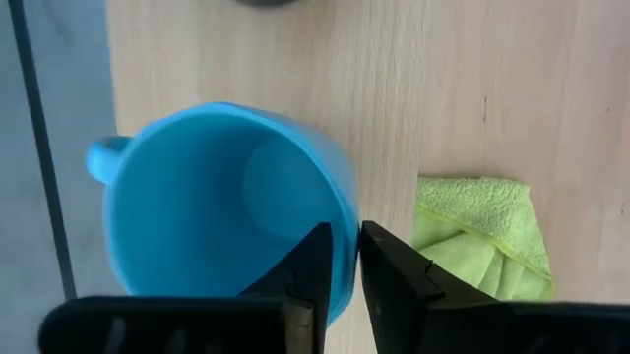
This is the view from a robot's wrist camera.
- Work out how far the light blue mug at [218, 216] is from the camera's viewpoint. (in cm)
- 15.1 centimeters
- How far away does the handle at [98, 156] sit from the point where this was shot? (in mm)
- 111 millimeters
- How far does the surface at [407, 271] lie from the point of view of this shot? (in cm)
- 6.9 centimeters
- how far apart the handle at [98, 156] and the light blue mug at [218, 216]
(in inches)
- 2.2 inches
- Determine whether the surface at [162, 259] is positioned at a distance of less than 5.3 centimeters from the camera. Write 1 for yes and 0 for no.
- 0
